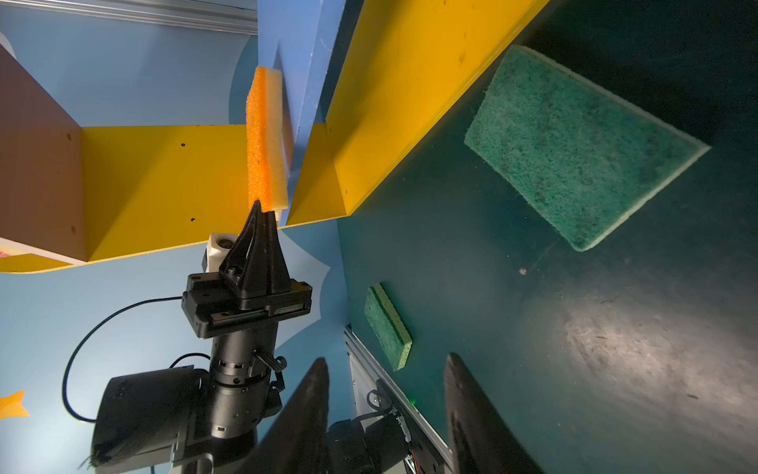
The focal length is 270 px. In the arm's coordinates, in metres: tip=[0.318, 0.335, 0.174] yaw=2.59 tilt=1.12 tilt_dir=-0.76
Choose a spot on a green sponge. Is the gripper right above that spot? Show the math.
Green sponge: pixel (582, 152)
Spot straight below the gripper: (608, 268)
Gap right in the image: about -0.016 m
Gap up in the image: about 0.066 m
Image right, in the arm's axes = (cos(yaw), sin(yaw)) = (cos(2.59), sin(2.59)) = (-0.852, 0.524)
Image up, in the arm's axes = (-sin(yaw), cos(yaw)) = (-0.524, -0.852)
Move = gap right * image right + gap up * image up = -0.016 * (-0.852, 0.524) + 0.066 * (-0.524, -0.852) = (-0.021, -0.065) m
Target = tip + move = (0.318, 0.335) + (-0.021, -0.065) = (0.297, 0.270) m
Distance to move = sqrt((-0.021)^2 + (-0.065)^2) = 0.068 m
Lined up (within 0.02 m)? 0.068 >= 0.02, so no
